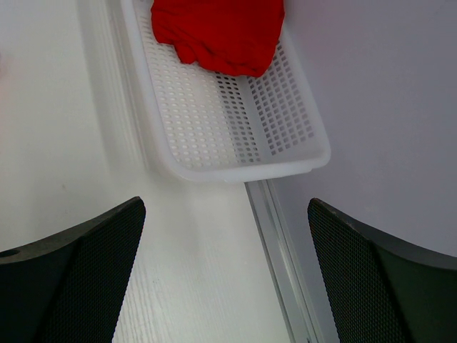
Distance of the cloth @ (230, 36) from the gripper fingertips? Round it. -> around 15 inches
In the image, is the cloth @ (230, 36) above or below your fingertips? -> above
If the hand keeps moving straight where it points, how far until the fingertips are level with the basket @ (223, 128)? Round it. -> around 10 inches
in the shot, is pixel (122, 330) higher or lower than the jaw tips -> lower
